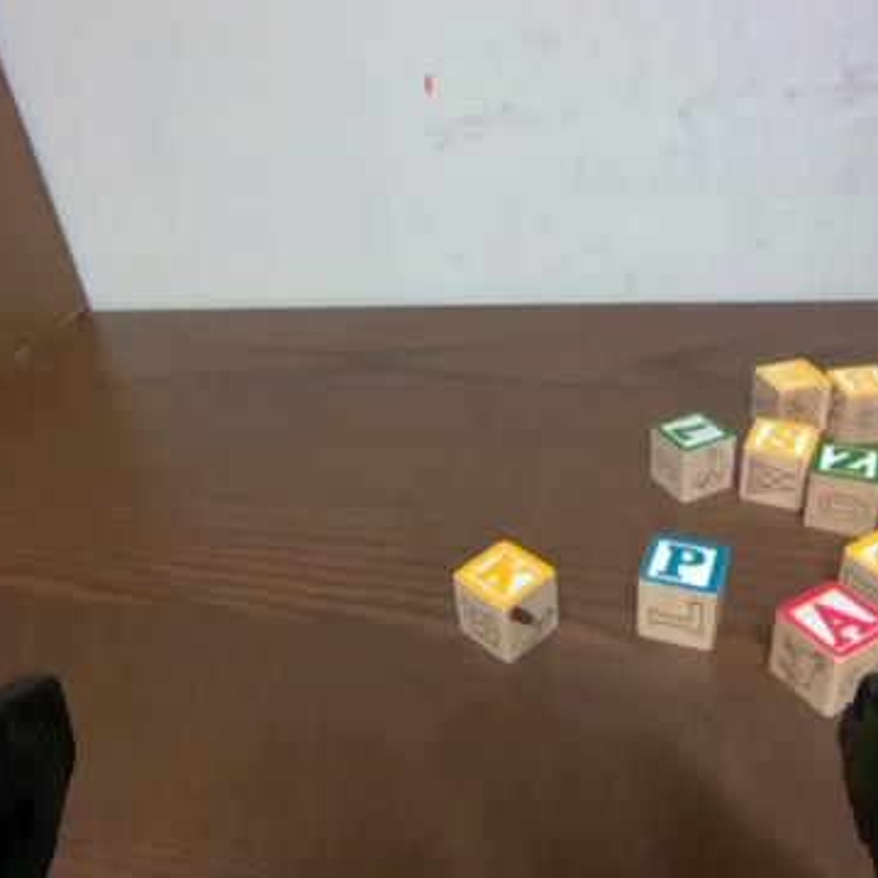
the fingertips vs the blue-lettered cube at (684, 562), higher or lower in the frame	lower
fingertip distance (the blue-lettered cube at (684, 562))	9 inches
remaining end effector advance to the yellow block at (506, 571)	7 inches
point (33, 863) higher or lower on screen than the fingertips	lower
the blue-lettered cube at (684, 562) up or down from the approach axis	down
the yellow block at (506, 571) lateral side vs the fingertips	right
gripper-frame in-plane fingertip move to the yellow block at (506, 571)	right by 1 inch, then down by 4 inches
